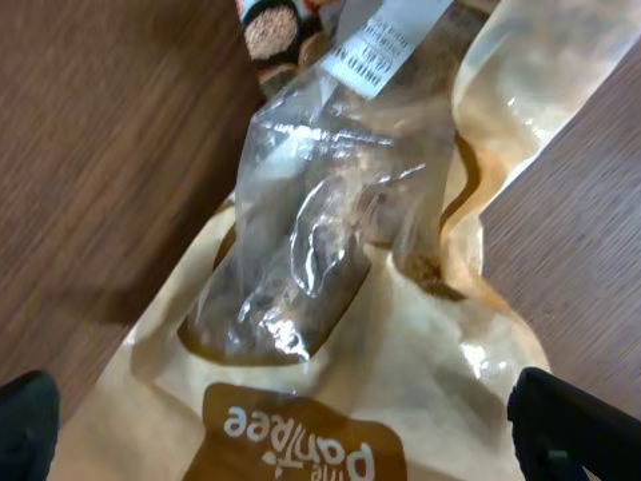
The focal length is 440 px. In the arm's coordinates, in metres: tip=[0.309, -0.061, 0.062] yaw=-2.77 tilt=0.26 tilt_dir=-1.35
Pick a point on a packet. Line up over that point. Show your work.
Packet: pixel (317, 362)
Where the gripper would land: (290, 328)
Offset right in the picture: about 0.008 m
Offset up in the picture: about -0.009 m
Picture right, in the arm's axes = (cos(yaw), sin(yaw)) = (cos(-2.77), sin(-2.77)) = (-0.932, -0.363)
Picture up, in the arm's axes = (-sin(yaw), cos(yaw)) = (0.363, -0.932)
Move = offset right * picture right + offset up * picture up = 0.008 * (-0.932, -0.363) + (-0.009) * (0.363, -0.932) = (-0.011, 0.005) m
Target = tip + move = (0.309, -0.061) + (-0.011, 0.005) = (0.298, -0.056) m
Distance to move = sqrt((-0.011)^2 + 0.005^2) = 0.012 m
Lined up before moving (within 0.02 m)? 0.012 < 0.02, so yes
